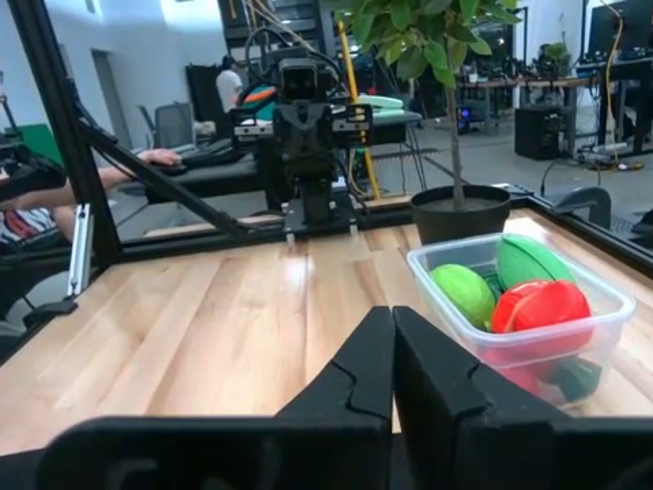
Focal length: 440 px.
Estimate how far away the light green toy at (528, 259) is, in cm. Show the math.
Real size: about 5.1 cm
Opposite edges: (496, 263), (557, 256)
Size in pixels = sqrt((557 - 496)^2 + (263 - 256)^2) = 61 px
Distance = focal length * real size / size in pixels = 440 * 5.1 / 61 = 36.8 cm
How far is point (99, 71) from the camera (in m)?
4.213
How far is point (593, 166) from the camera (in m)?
3.832
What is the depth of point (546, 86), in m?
4.116
